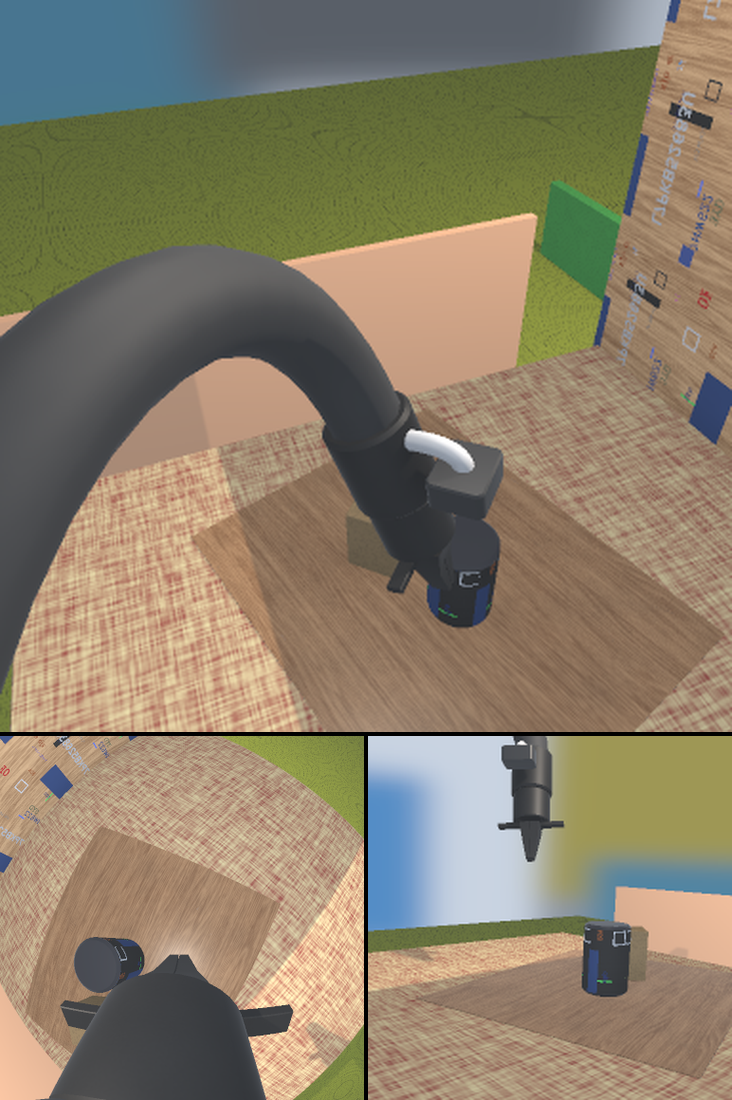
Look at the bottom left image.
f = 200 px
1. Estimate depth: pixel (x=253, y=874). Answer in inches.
~13.4 in
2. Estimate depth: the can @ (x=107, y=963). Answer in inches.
~9.4 in
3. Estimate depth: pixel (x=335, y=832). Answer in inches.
~12.9 in
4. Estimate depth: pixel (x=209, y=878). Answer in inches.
~13.7 in
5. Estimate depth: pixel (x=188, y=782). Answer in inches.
~15.0 in
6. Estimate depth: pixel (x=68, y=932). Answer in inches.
~14.6 in
